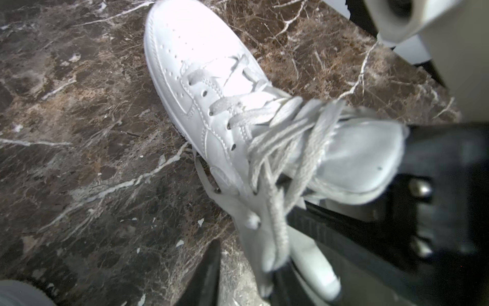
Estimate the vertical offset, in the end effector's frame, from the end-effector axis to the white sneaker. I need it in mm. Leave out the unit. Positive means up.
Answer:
52
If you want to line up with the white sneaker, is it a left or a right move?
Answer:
right
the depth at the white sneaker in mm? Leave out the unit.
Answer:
93
